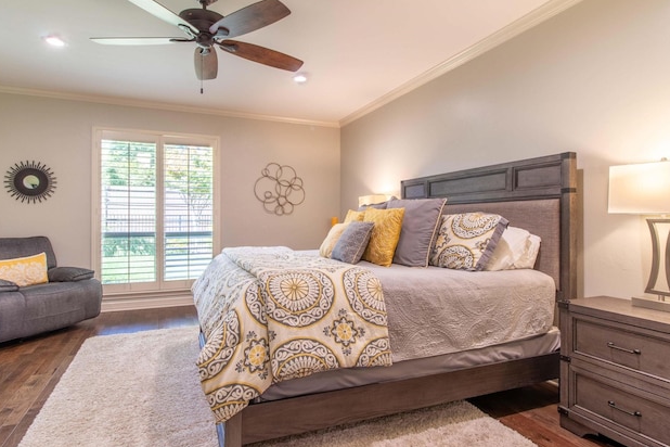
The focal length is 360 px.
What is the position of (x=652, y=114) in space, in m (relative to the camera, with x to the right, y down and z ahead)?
(1.73, -0.60, 1.99)

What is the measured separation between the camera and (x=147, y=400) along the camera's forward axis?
2175 millimetres

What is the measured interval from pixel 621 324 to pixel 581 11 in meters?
1.96

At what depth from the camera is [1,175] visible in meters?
3.99

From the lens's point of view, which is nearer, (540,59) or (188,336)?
(540,59)

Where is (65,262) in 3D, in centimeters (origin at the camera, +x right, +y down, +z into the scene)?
(-321, 46, 428)

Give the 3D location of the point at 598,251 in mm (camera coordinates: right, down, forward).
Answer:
(1627, 170, 2246)

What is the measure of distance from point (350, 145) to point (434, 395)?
4.02 m

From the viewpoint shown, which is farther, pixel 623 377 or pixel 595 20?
pixel 595 20

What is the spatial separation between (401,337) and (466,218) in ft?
3.77

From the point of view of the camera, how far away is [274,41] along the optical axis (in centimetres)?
299

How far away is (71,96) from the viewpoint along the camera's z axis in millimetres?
4246

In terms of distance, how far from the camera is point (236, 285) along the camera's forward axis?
5.64 ft

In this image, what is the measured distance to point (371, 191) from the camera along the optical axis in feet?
15.9

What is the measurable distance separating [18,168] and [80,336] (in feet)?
7.00

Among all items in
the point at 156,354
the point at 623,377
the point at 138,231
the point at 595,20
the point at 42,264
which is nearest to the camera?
the point at 623,377

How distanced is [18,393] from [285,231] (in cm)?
347

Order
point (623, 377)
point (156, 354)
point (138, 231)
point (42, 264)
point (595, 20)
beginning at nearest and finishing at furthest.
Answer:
1. point (623, 377)
2. point (595, 20)
3. point (156, 354)
4. point (42, 264)
5. point (138, 231)

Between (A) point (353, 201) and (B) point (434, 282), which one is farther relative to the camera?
(A) point (353, 201)

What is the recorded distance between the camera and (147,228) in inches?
180

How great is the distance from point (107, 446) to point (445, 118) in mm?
3462

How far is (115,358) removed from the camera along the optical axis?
284 cm

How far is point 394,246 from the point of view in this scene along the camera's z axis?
2600 mm
